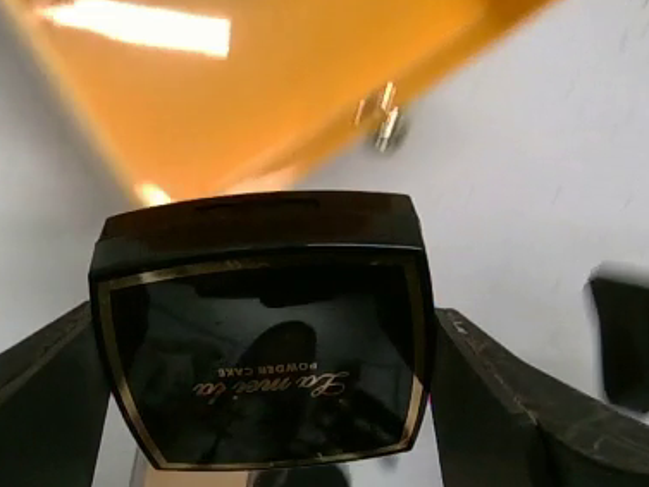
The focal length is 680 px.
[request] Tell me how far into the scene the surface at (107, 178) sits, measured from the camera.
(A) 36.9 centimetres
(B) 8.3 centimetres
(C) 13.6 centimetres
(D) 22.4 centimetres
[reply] A
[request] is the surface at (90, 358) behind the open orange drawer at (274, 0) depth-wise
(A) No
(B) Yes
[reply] A
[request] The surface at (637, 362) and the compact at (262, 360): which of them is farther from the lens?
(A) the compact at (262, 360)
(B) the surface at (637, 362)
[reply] B
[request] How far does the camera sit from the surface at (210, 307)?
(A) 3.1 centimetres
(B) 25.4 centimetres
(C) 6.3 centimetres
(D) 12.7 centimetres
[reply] D
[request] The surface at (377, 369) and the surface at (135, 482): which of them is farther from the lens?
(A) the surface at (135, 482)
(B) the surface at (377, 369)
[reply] A
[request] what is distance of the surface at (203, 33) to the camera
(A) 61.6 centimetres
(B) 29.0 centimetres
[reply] B
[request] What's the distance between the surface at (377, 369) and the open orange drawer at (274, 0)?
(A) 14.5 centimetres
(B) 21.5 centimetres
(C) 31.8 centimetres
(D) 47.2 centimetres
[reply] B
